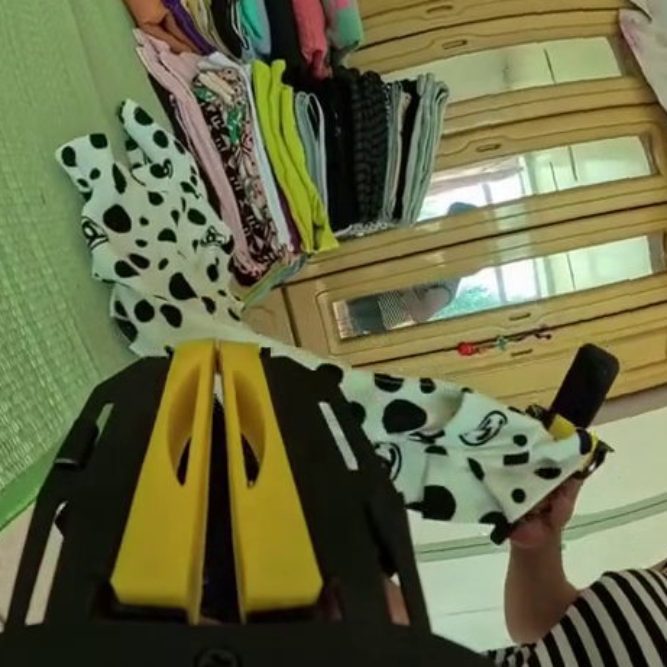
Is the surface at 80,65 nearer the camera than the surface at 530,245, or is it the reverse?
The surface at 80,65.

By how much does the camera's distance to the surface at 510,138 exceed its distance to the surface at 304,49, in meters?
0.52 m.

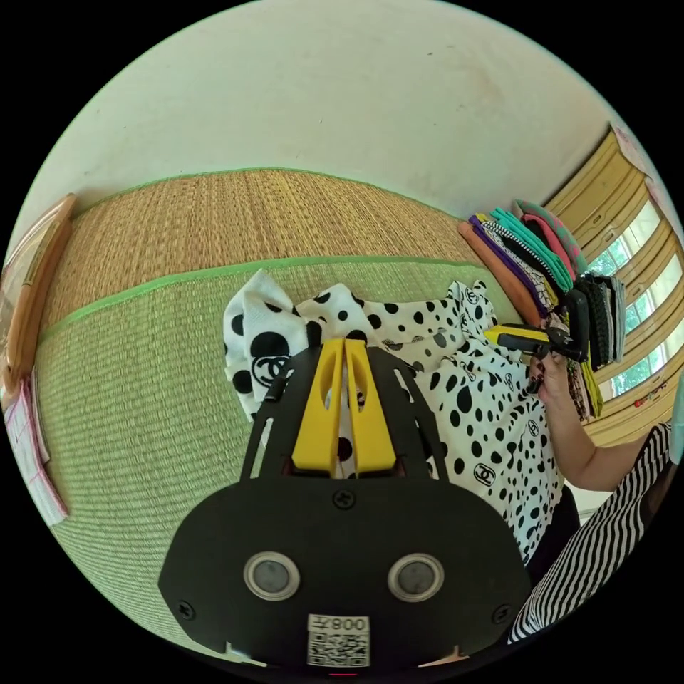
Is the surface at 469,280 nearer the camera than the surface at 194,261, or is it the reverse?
The surface at 194,261.

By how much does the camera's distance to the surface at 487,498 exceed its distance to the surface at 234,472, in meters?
0.08 m.

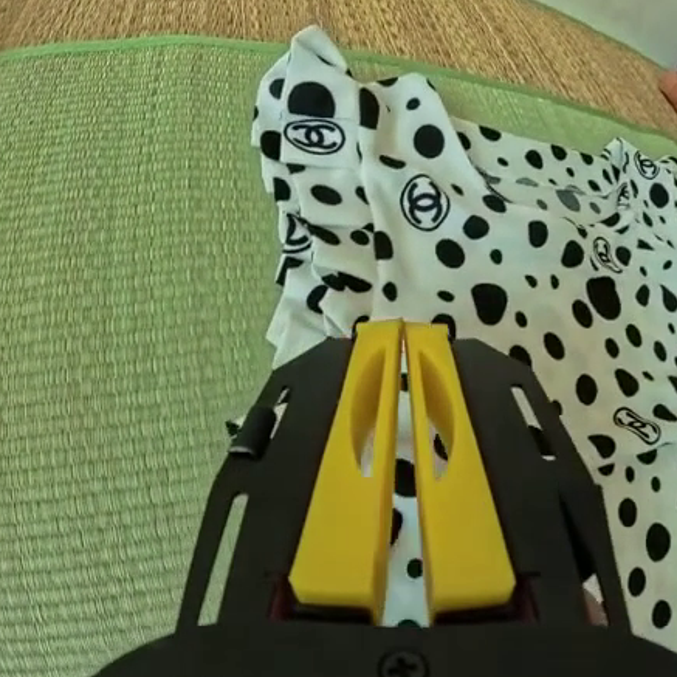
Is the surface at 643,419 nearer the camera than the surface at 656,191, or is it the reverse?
The surface at 643,419.

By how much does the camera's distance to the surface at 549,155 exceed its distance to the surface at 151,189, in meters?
0.13 m.

